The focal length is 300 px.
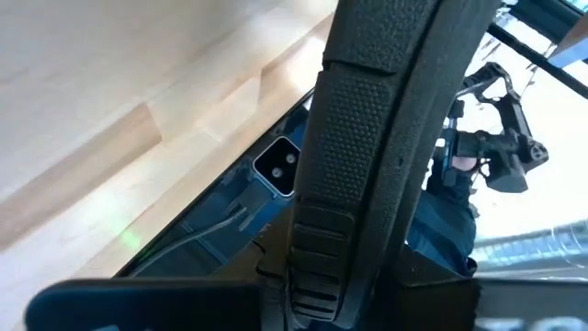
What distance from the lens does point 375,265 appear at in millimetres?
64

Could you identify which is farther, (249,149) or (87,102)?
(249,149)

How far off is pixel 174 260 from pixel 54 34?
0.691ft

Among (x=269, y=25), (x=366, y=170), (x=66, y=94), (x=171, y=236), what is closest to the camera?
(x=366, y=170)

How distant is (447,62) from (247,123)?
0.182 m

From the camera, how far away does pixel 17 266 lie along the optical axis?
117mm

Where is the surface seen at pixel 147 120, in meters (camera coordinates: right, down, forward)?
(-0.062, -0.020, 0.123)

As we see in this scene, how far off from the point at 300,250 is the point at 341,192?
1.6cm

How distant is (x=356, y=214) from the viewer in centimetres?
6.4

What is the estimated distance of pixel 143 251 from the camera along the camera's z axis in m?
0.225

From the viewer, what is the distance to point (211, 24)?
0.115 metres

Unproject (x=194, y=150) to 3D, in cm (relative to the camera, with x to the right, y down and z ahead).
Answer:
(-6.2, -1.1, 18.0)

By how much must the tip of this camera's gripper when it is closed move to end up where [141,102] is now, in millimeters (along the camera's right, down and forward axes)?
(-69, -44, 3)

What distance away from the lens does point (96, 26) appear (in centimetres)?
7.8

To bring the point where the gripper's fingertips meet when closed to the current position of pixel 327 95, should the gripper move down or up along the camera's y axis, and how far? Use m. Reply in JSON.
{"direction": "up", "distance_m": 0.033}

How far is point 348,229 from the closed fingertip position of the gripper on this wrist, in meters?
0.046

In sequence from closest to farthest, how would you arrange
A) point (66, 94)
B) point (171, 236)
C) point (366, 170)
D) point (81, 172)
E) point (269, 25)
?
1. point (366, 170)
2. point (66, 94)
3. point (81, 172)
4. point (269, 25)
5. point (171, 236)

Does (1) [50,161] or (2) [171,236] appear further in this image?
(2) [171,236]

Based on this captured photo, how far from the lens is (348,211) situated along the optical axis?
64 mm

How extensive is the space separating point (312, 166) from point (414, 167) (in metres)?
0.021

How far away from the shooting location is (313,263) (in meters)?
0.067

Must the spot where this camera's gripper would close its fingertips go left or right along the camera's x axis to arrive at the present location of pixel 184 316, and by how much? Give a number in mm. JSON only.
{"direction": "left", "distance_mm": 24}

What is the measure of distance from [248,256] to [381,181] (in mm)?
33

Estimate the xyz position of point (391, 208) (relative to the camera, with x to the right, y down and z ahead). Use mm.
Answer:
(20, 8, 62)

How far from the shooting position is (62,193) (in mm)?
110

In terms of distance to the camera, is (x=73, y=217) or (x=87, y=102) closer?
(x=87, y=102)
